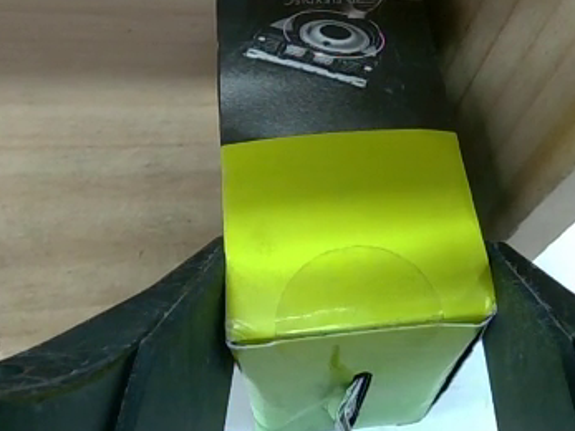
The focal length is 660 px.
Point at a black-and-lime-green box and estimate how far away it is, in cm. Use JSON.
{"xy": [357, 262], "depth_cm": 12.6}
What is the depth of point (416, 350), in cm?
13.3
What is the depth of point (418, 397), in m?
0.165
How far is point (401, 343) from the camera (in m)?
0.129
